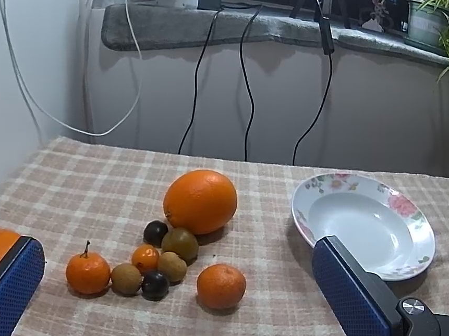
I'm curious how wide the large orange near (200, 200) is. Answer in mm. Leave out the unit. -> 74
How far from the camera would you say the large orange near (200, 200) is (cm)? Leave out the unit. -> 30.0
